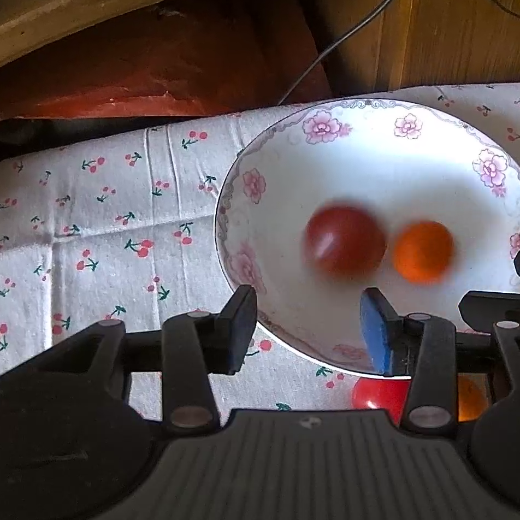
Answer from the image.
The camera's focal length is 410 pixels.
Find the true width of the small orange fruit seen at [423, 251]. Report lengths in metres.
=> About 0.034 metres
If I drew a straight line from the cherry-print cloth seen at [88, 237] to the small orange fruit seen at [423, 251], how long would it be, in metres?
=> About 0.200 metres
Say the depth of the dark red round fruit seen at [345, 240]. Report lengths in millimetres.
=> About 207 millimetres
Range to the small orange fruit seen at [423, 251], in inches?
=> About 7.8 inches
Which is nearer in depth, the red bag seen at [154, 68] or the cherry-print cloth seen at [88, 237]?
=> The cherry-print cloth
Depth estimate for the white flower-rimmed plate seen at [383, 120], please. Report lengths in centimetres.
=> About 26.7 centimetres
